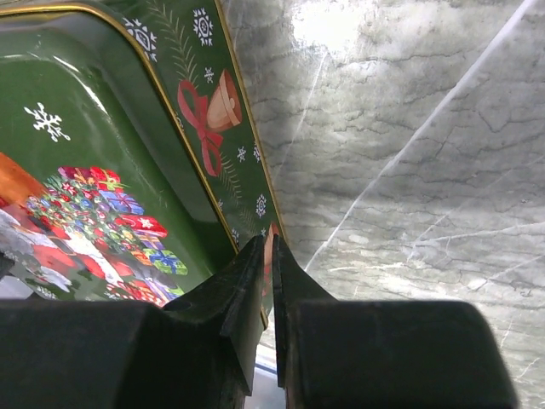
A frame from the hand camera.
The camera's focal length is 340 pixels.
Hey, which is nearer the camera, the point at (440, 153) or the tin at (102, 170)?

the tin at (102, 170)

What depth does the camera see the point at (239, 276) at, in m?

0.105 m

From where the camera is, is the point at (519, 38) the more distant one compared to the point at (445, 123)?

no

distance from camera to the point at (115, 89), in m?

0.080 m

